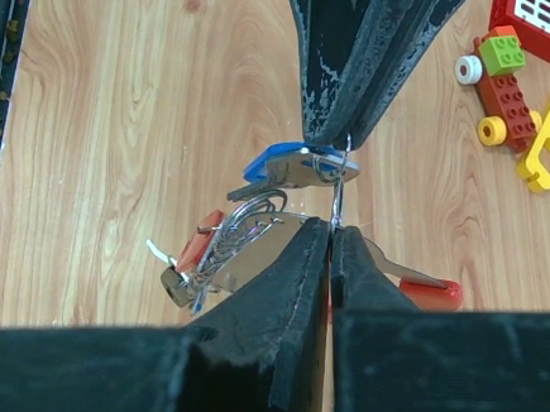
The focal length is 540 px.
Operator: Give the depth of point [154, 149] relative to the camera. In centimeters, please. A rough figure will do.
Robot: about 41cm
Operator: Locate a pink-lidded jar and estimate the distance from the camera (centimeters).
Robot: not in the image
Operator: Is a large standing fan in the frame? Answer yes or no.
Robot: no
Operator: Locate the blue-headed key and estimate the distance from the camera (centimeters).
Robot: [276, 162], 15cm
